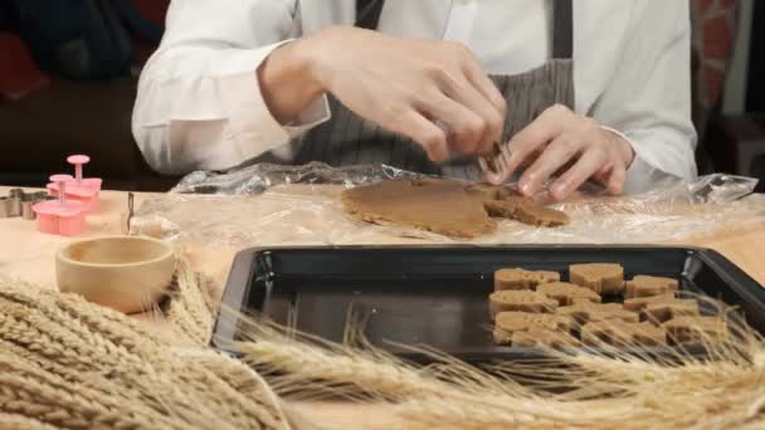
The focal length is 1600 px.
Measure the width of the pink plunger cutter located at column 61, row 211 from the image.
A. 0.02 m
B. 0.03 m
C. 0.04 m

C. 0.04 m

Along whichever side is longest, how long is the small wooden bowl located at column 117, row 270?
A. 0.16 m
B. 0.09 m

B. 0.09 m

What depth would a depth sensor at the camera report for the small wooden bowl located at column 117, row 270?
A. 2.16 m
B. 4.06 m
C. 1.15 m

C. 1.15 m

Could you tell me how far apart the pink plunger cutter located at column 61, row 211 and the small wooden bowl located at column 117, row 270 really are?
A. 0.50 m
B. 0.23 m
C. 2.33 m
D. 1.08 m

B. 0.23 m

